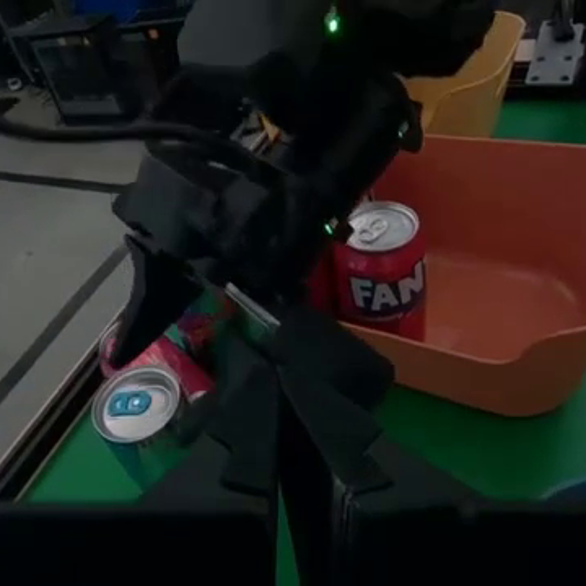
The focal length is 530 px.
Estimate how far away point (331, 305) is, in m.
0.418
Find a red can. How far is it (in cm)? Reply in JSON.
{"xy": [381, 259], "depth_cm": 35.1}
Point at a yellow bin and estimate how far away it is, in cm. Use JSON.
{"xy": [461, 98], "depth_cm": 49.6}
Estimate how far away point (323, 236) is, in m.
0.268
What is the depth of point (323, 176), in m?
0.254
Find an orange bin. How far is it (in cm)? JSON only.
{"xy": [536, 210], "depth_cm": 42.1}
